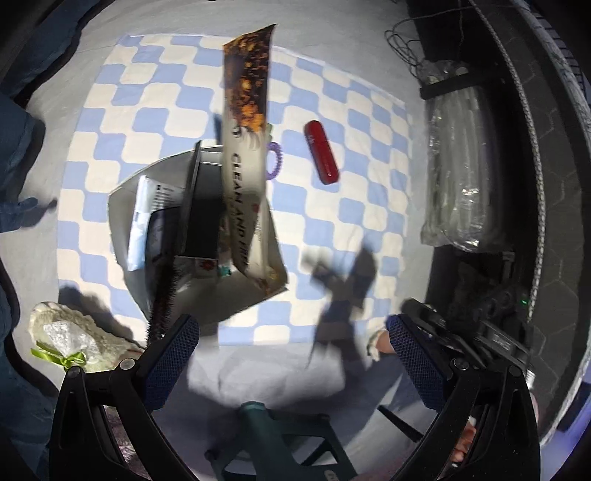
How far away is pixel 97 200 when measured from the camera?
0.236 m

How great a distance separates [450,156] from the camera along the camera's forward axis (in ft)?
1.373

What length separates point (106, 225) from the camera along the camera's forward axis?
0.816 feet

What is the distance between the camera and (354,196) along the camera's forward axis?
425 mm

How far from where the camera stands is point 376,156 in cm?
43.1

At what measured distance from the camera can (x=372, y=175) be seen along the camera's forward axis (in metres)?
0.434

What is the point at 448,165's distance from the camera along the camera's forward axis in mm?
427
